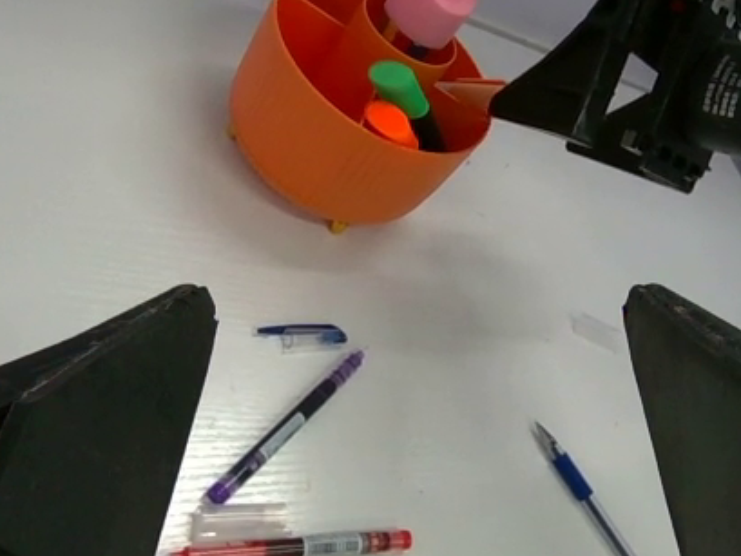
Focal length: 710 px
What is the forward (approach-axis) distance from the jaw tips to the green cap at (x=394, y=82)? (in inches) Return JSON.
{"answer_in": 9}
